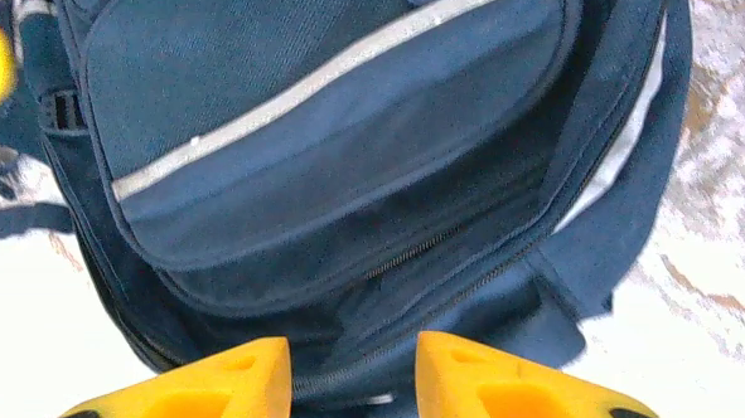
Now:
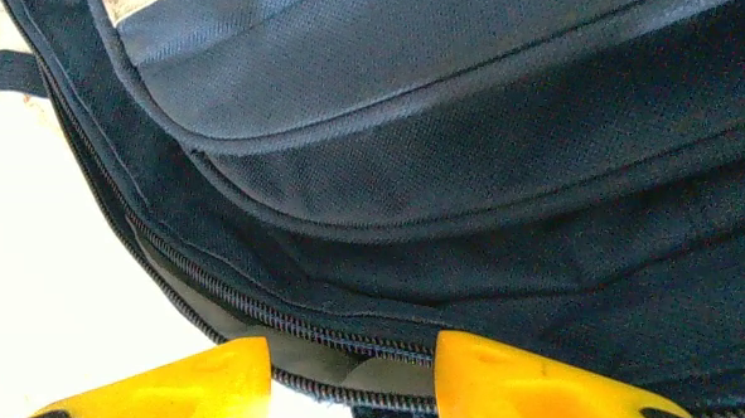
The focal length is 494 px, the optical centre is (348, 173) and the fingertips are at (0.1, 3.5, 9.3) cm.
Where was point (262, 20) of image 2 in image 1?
[203, 198]
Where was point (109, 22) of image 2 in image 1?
[115, 199]
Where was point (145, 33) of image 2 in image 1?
[135, 205]
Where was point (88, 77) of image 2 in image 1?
[103, 223]
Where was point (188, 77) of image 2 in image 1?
[158, 229]
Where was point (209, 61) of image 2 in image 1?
[171, 220]
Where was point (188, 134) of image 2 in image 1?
[157, 260]
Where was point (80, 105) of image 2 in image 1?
[94, 240]
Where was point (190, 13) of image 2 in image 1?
[161, 195]
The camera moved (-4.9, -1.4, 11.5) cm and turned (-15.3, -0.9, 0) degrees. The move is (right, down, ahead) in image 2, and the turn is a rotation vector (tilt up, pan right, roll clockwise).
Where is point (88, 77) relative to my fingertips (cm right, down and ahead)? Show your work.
Match in image 1: (103, 223)
Lens distortion: small, but the point shifts too little to triangulate reliably
Depth by eye: about 16.3 cm
Right of the camera = (x - centre x) * depth / focal length = (88 - 348) * 16.3 / 494 = -8.6 cm
Down from the camera = (y - centre y) * depth / focal length = (77 - 173) * 16.3 / 494 = -3.2 cm
Offset = (right, down, depth) - fingertips = (-8.6, -3.2, 16.3) - (0.1, 3.5, 9.3) = (-8.7, -6.7, 7.0) cm
If I closed now, would that point be between the fingertips? no
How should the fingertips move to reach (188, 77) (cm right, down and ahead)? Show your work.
Match in image 1: (158, 229)
Lens distortion: small, but the point shifts too little to triangulate reliably
Depth by eye: about 12.9 cm
Right of the camera = (x - centre x) * depth / focal length = (188 - 348) * 12.9 / 494 = -4.2 cm
Down from the camera = (y - centre y) * depth / focal length = (77 - 173) * 12.9 / 494 = -2.5 cm
Offset = (right, down, depth) - fingertips = (-4.2, -2.5, 12.9) - (0.1, 3.5, 9.3) = (-4.3, -6.0, 3.6) cm
If I closed now, would that point be between the fingertips? no
